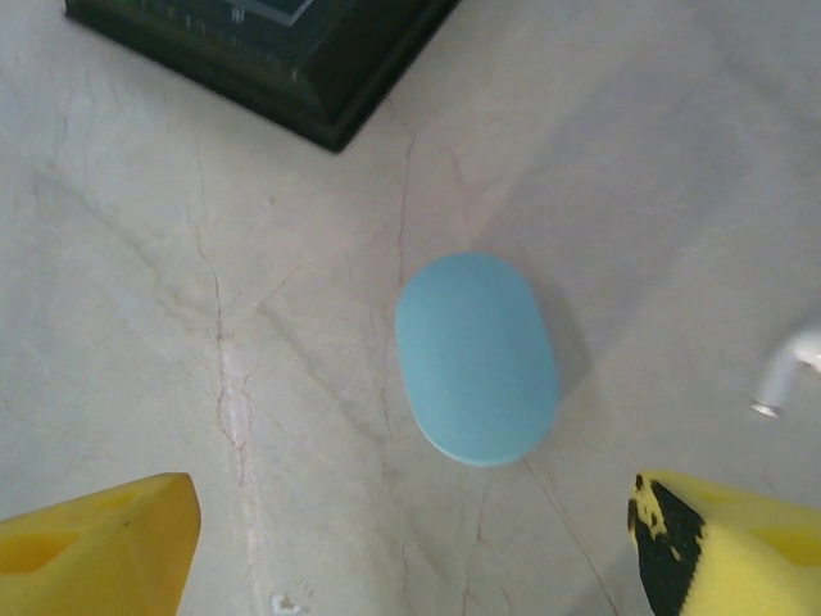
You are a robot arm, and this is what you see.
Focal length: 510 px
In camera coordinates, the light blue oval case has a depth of 134 mm.
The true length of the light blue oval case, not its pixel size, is 59 mm.
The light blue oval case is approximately 40 mm in width.
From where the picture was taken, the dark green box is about 165 mm away.
